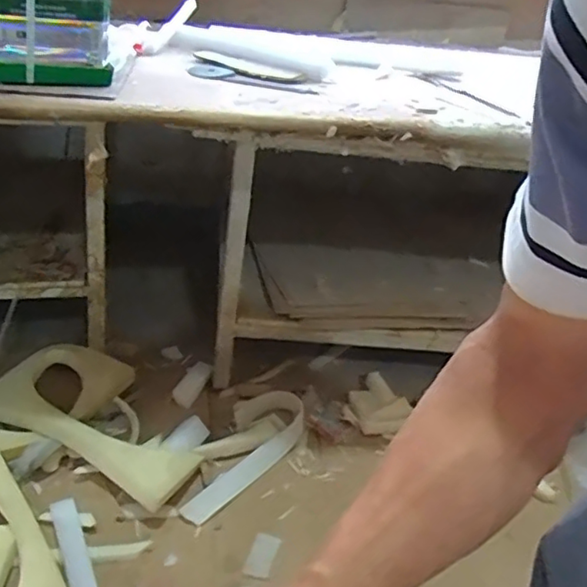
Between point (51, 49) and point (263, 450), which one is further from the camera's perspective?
point (263, 450)

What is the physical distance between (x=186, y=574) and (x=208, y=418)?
451 mm

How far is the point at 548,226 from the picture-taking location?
1.045 feet

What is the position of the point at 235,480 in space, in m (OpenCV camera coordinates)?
(-0.133, 0.416, 1.378)

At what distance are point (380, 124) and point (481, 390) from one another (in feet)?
2.438

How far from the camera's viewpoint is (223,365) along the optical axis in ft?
5.402

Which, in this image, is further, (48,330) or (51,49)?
(48,330)

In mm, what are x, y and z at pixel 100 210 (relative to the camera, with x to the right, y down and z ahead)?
(-477, -205, 1431)

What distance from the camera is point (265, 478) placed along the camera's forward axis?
55.60 inches

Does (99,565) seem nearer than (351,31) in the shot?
Yes

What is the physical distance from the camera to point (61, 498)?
1.251m

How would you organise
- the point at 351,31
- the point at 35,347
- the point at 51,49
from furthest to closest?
the point at 351,31 → the point at 35,347 → the point at 51,49

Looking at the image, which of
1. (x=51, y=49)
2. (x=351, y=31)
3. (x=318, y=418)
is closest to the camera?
(x=51, y=49)

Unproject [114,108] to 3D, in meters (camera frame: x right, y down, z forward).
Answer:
(-0.296, -0.306, 0.945)

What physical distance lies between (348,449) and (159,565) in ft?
1.781

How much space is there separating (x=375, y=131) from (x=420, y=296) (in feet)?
2.695

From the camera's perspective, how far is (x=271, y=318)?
156.4 centimetres

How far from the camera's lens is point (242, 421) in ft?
5.055

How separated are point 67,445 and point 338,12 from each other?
6.142ft

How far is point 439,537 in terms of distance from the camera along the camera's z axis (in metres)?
0.391

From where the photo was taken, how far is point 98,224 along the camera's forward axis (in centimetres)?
144.7

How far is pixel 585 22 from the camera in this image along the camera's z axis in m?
0.251

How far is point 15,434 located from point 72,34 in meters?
0.857
